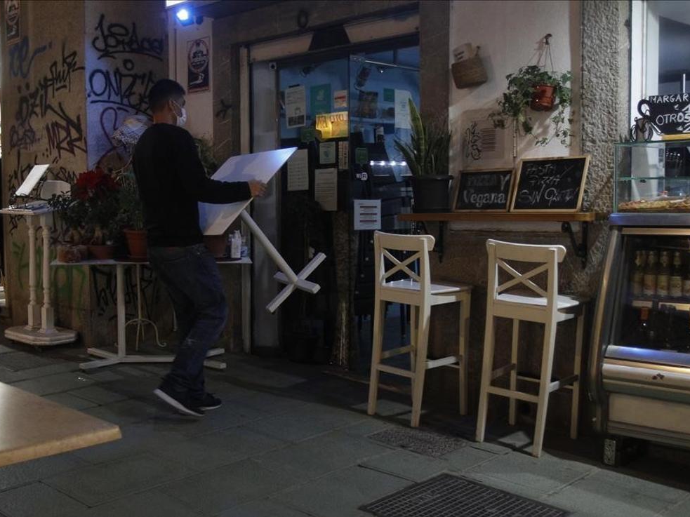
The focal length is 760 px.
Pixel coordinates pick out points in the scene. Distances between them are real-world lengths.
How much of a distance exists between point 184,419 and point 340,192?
2090mm

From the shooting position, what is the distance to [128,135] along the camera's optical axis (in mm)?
6512

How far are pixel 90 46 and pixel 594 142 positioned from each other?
4.41 meters

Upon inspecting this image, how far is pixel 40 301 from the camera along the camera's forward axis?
7102 mm

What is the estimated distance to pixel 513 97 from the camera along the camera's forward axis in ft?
14.1

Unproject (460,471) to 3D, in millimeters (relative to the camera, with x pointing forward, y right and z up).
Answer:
(3556, 538, -997)

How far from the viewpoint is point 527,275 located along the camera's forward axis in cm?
386

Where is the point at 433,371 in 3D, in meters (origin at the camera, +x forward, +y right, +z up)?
(4.84, 0.56, -0.72)

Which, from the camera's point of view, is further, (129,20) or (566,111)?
(129,20)

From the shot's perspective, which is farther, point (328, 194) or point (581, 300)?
point (328, 194)

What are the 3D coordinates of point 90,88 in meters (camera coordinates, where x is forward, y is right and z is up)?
(6.52, -2.17, 1.45)

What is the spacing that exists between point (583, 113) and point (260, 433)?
2.47 meters

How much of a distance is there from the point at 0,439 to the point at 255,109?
5.01 meters

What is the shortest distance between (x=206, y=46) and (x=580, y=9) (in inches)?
133

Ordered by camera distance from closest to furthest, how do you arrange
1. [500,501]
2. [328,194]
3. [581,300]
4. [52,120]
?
[500,501]
[581,300]
[328,194]
[52,120]

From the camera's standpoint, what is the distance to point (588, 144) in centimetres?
412

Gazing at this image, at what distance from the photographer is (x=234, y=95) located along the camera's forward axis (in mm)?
6203

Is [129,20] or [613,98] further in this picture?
[129,20]

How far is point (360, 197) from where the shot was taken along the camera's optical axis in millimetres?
5640

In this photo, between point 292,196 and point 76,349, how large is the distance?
2306 millimetres

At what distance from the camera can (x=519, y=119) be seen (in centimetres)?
432

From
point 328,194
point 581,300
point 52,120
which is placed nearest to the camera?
point 581,300

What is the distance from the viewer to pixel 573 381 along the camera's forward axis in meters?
4.00
